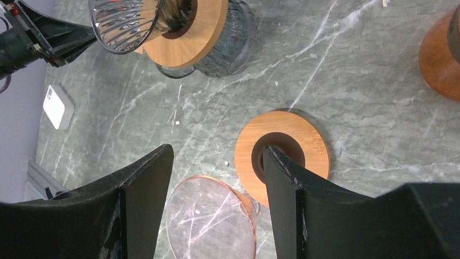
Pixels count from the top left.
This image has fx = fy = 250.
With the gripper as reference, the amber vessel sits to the right.
